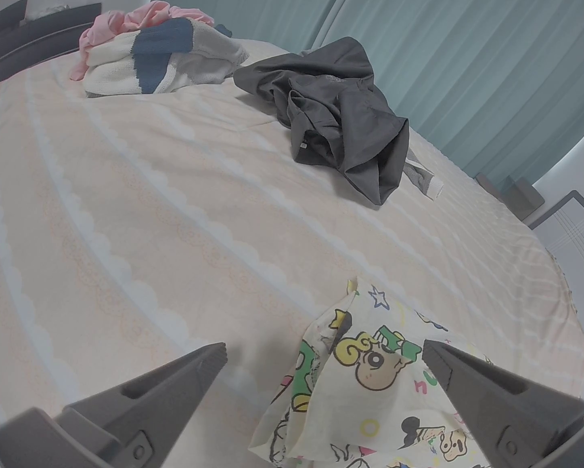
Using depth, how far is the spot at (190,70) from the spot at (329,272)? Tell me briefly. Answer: I get 40.6 centimetres.
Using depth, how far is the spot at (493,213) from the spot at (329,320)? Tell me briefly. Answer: I get 91.5 centimetres.
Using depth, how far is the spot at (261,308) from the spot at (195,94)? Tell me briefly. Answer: I get 35.8 centimetres.
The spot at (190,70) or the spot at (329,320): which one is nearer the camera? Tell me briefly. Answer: The spot at (329,320) sits closer.
